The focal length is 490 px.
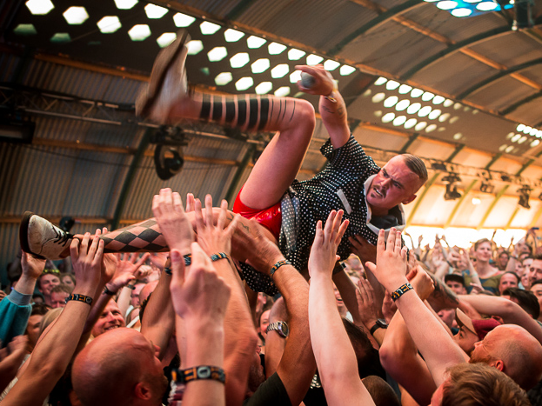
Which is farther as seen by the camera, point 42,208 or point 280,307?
point 42,208

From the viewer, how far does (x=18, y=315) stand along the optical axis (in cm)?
216

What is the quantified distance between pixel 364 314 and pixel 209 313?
63.0 inches

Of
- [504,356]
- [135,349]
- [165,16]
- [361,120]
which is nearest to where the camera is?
[135,349]

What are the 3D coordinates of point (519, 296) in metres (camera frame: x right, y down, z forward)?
(1.65, 0.62, 3.20)

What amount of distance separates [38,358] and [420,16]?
9433mm

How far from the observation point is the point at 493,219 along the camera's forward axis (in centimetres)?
1909

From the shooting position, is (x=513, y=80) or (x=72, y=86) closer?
(x=72, y=86)

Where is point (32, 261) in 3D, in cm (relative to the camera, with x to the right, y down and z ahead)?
(-110, 27, 228)

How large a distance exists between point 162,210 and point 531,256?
6.85 meters

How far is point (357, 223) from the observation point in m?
2.65

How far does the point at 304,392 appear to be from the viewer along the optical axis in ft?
4.97

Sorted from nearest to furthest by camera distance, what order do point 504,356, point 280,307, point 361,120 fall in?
point 504,356, point 280,307, point 361,120

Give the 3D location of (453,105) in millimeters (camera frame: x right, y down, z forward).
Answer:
(4787, -2553, 12693)

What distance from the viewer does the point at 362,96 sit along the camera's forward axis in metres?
10.8

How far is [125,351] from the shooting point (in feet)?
4.63

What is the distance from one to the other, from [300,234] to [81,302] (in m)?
1.17

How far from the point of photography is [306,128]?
7.69 feet

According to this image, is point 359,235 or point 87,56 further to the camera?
point 87,56

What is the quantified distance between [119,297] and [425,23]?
8.58m

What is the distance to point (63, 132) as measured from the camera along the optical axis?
356 inches

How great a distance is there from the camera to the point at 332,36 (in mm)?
9002

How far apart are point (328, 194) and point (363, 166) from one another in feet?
0.88
